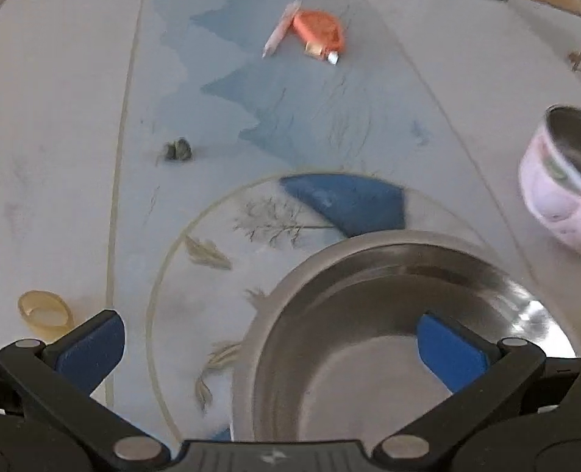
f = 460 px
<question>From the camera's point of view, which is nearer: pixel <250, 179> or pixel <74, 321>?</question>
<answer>pixel <74, 321></answer>
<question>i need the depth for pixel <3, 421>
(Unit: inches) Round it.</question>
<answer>2</answer>
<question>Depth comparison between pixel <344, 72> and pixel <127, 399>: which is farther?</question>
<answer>pixel <344, 72></answer>
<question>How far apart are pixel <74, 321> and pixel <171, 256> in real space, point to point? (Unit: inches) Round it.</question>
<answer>3</answer>
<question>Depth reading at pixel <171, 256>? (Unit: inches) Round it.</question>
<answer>10</answer>
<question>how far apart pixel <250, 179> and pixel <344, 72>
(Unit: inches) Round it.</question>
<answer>7</answer>
